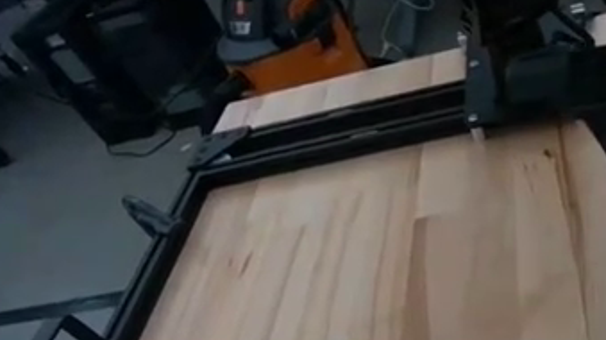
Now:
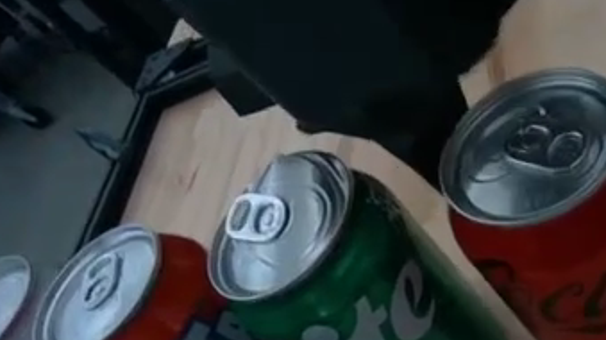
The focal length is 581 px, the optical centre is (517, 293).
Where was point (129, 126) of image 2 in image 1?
[178, 201]
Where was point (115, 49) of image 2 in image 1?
[97, 102]
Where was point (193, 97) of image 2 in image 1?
[248, 181]
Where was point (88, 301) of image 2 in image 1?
out of view
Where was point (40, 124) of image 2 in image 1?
out of view
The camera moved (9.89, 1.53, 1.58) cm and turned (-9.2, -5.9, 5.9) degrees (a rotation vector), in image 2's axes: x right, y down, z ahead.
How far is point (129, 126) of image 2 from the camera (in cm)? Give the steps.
Match in image 1: (178, 201)
Lens distortion: small
With the camera's turn undone = (178, 201) rotated by (9.2, 5.9, -5.9) degrees = (232, 142)
Parallax in x = 232 − 129 = 103 px
Pixels from centre = 232 − 517 = -285 px
Depth = (focal length × move right − pixels from centre × move ahead) / parallax = (581 × 9.89 − (-285) × 1.58) / 103 = (5746.09 − (-450.3)) / 103 = 6196.39 / 103 = 60.2 cm
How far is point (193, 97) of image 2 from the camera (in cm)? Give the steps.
Match in image 1: (248, 181)
Lens distortion: small
With the camera's turn undone = (248, 181) rotated by (9.2, 5.9, -5.9) degrees = (294, 113)
Parallax in x = 294 − 193 = 101 px
Pixels from centre = 294 − 517 = -223 px
Depth = (focal length × move right − pixels from centre × move ahead) / parallax = (581 × 9.89 − (-223) × 1.58) / 101 = (5746.09 − (-352.34)) / 101 = 6098.43 / 101 = 60.4 cm
